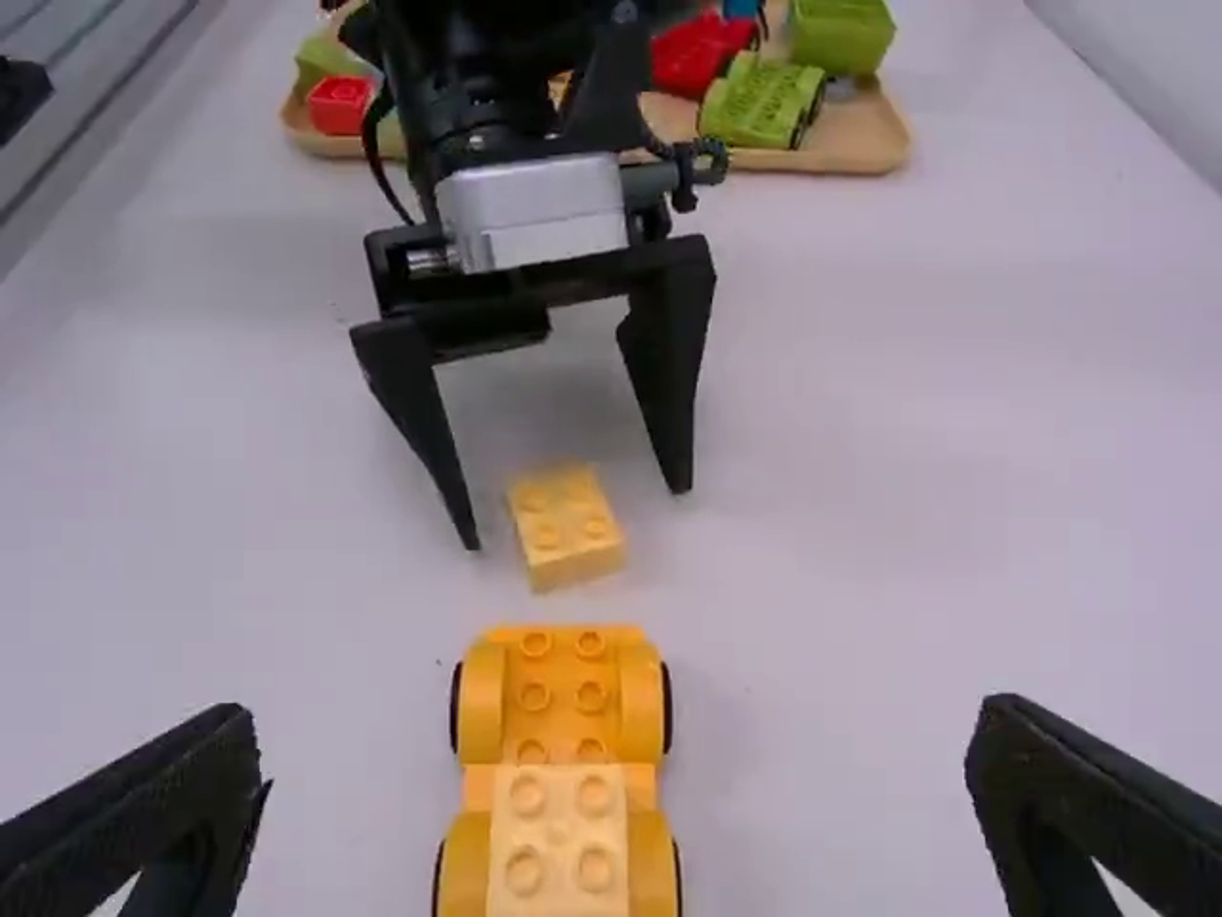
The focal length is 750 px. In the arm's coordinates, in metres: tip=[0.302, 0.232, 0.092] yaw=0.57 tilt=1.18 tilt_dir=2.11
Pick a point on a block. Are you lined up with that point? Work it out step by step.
Block: pixel (569, 535)
Where the gripper would land if lowered vertically: (591, 900)
Offset right in the picture ≈ -0.009 m
Offset up in the picture ≈ 0.114 m
Picture right, in the arm's axes = (cos(yaw), sin(yaw)) = (cos(0.57), sin(0.57)) = (0.842, 0.540)
Picture up, in the arm's axes = (-sin(yaw), cos(yaw)) = (-0.540, 0.842)
Move = offset right · picture right + offset up · picture up = -0.009 · (0.842, 0.540) + 0.114 · (-0.540, 0.842) = (-0.069, 0.091) m
Goal = tip + move = (0.302, 0.232) + (-0.069, 0.091) = (0.233, 0.323) m
Distance to move = √((-0.069)² + 0.091²) = 0.114 m
Lined up (within 0.02 m)? 0.114 ≥ 0.02, so no
